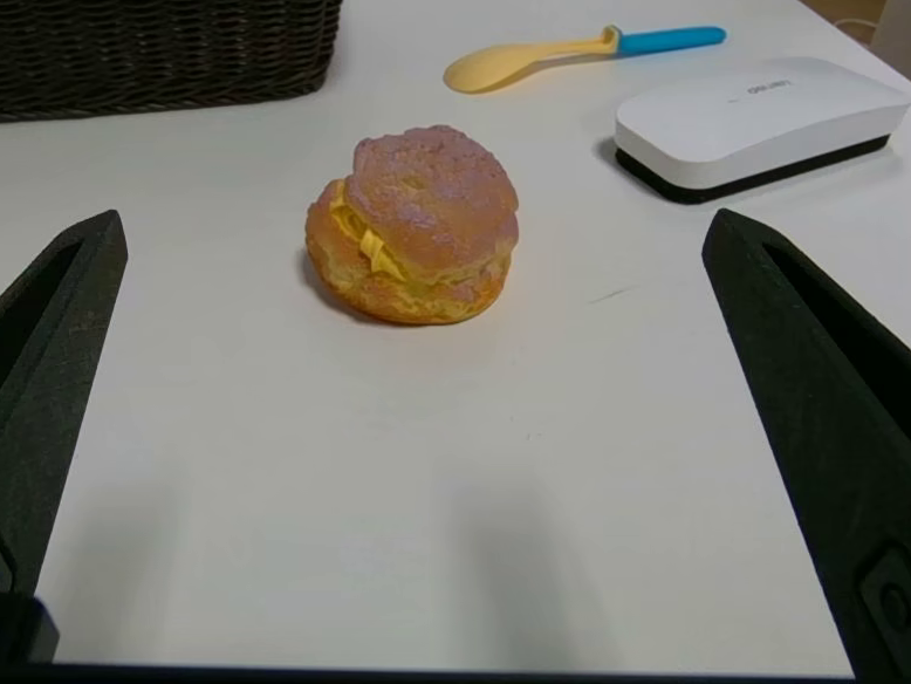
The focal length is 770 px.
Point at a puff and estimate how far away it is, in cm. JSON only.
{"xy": [411, 225], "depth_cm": 25.2}
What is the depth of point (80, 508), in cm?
22.4
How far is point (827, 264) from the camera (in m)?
0.29
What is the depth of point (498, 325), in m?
0.28
